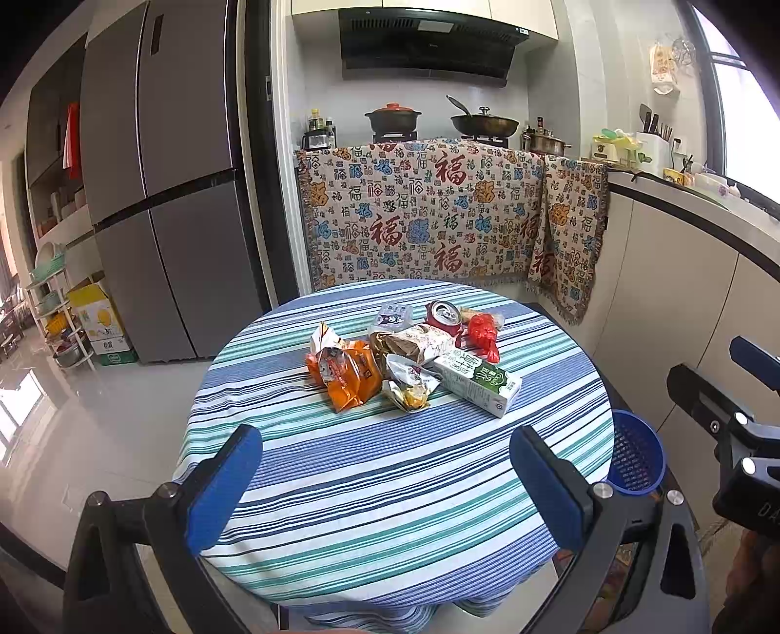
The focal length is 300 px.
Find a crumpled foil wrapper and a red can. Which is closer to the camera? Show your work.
Crumpled foil wrapper: pixel (406, 386), depth ≈ 36.7 cm
Red can: pixel (444, 315), depth ≈ 47.3 cm
Depths: 36.7 < 47.3
Closer to the camera: crumpled foil wrapper
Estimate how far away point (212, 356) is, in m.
1.236
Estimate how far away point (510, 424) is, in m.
0.343
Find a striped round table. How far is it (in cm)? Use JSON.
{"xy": [390, 487], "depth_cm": 28.2}
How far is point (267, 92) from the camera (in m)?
0.664
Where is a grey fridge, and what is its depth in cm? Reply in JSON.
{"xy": [161, 195], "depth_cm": 80.0}
